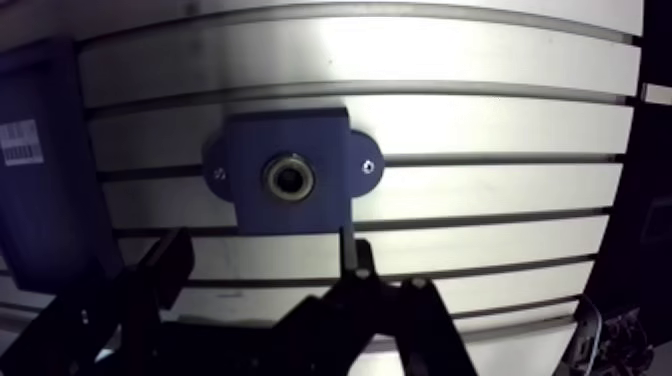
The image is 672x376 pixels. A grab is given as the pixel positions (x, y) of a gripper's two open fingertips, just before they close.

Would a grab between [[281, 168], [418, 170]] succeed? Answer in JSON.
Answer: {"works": false, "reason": "finger_hits_object"}

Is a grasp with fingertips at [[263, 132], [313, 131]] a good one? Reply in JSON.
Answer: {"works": false, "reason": "too_narrow"}

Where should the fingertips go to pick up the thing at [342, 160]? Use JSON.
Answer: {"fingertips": [[224, 170], [361, 166]]}

